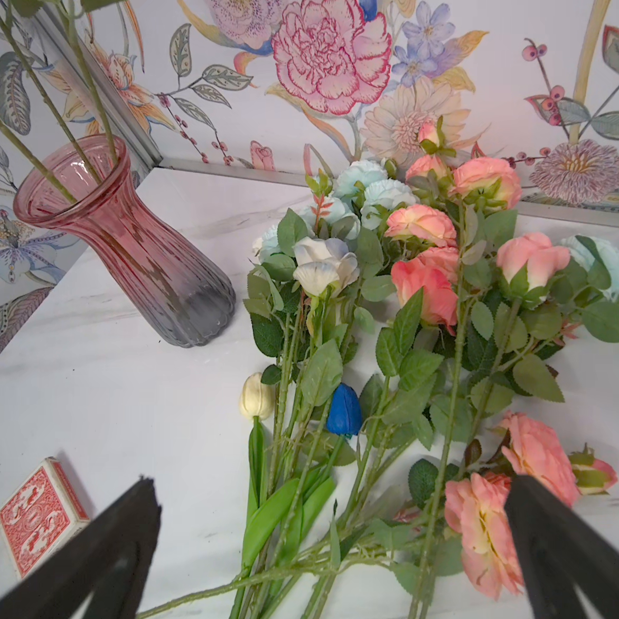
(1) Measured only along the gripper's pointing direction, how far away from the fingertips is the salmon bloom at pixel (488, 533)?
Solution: about 3.4 inches
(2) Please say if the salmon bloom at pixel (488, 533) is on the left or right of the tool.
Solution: right
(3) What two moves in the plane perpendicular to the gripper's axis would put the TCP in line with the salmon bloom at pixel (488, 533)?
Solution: right: 4.1 inches / down: 5.8 inches
